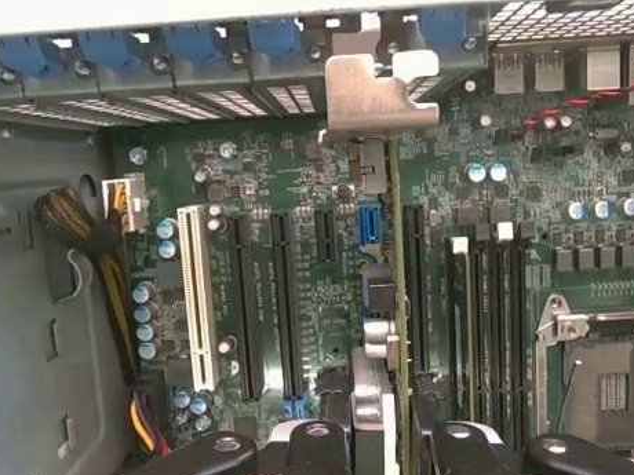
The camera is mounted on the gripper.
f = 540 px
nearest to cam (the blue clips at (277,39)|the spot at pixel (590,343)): blue clips at (277,39)
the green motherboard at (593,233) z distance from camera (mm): 251
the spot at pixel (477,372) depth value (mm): 259
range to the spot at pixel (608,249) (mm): 245
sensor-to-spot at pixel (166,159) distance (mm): 254
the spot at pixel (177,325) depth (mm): 265
